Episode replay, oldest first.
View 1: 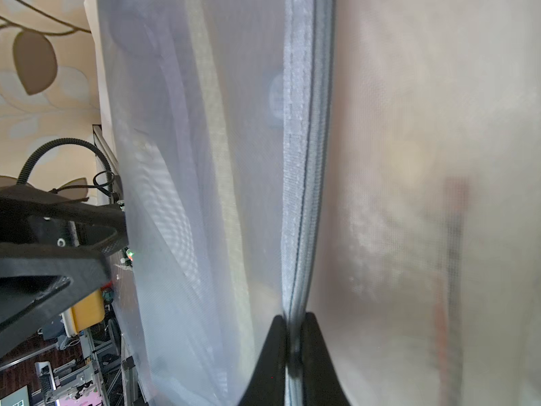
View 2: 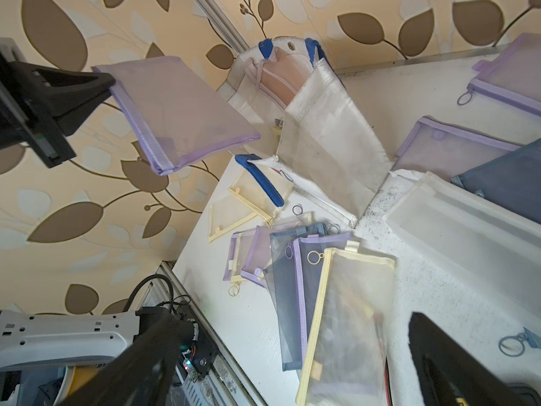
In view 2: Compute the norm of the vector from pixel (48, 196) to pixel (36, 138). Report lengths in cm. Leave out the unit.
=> 48.8
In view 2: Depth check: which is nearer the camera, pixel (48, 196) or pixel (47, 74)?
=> pixel (47, 74)
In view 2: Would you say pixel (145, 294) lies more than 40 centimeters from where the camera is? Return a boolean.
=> True
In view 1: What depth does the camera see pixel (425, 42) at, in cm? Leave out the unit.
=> 6.8
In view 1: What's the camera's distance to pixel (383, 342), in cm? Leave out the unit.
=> 10.5
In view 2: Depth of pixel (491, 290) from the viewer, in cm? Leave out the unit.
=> 26.7
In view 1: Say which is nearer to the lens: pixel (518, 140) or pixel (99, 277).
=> pixel (518, 140)
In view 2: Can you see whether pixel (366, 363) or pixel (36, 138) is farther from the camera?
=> pixel (366, 363)
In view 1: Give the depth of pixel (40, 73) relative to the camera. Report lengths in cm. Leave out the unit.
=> 52.1
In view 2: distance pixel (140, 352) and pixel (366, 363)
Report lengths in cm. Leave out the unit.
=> 36.2
